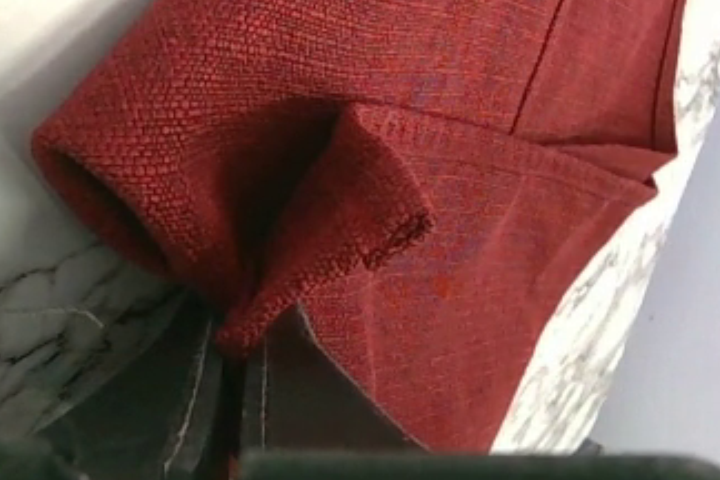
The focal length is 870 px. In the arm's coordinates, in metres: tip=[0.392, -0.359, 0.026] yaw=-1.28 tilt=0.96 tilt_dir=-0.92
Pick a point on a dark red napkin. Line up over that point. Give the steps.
Dark red napkin: at (390, 114)
Going straight down, the gripper lands at: (232, 284)
Gap right in the picture ≈ 0.043 m
Gap up in the picture ≈ 0.017 m
Picture right, in the arm's axes = (cos(yaw), sin(yaw)) = (cos(-1.28), sin(-1.28)) = (0.287, -0.958)
Picture up, in the arm's axes = (-sin(yaw), cos(yaw)) = (0.958, 0.287)
Move = gap right × picture right + gap up × picture up = 0.043 × (0.287, -0.958) + 0.017 × (0.958, 0.287) = (0.029, -0.036) m
Goal = tip + move = (0.392, -0.359) + (0.029, -0.036) = (0.421, -0.395) m
Distance to move = √(0.029² + (-0.036)²) = 0.046 m
Lined up before moving (within 0.02 m)? 0.046 ≥ 0.02, so no
